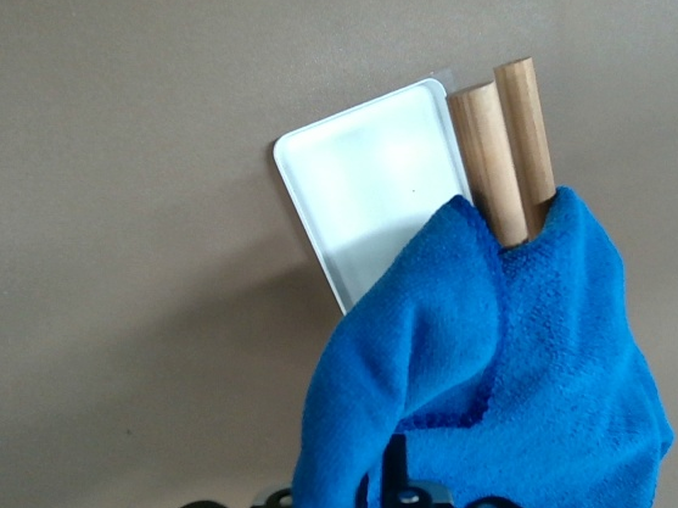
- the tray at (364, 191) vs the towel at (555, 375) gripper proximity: the towel
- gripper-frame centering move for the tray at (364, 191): left 0.6 cm and up 10.4 cm
